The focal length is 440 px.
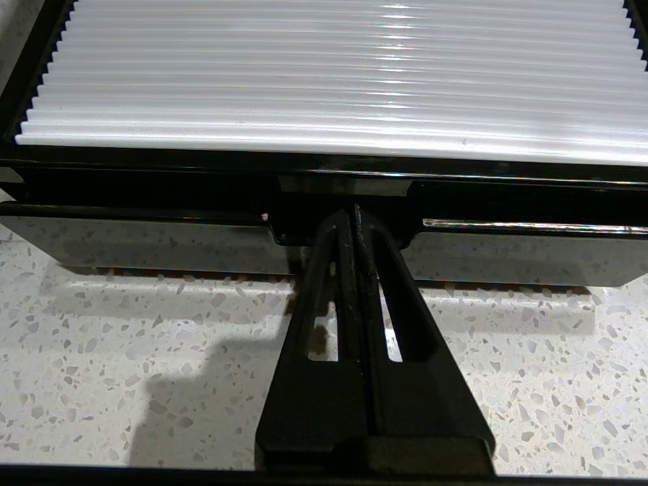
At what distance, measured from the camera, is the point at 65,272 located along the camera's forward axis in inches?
7.03

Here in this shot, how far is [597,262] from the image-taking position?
14.7cm

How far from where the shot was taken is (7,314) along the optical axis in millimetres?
170

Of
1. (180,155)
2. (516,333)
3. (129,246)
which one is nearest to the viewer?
(180,155)

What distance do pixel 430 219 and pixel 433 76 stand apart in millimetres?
45

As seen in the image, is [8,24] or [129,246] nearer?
[129,246]

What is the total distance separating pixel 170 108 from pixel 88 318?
0.308 feet

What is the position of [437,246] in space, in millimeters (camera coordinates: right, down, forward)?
(37, 1, 142)

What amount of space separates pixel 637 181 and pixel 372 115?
76mm

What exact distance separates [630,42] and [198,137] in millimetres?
144

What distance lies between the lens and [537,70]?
0.139m

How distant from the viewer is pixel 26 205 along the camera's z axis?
132 mm

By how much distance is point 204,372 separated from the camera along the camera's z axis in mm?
162

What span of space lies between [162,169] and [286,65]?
0.051 metres

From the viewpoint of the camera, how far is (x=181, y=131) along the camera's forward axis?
12.6cm

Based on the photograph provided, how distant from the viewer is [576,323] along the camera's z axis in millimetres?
173

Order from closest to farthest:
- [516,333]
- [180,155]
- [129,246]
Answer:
[180,155] < [129,246] < [516,333]

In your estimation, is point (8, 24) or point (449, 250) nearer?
point (449, 250)

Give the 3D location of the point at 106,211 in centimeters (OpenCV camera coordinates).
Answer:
(-6.7, -1.0, 13.2)

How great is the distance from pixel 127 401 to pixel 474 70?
0.540 feet

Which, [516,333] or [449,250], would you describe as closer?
[449,250]

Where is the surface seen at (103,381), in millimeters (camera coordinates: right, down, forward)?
(-82, 52, 160)

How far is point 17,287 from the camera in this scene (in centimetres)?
17.5
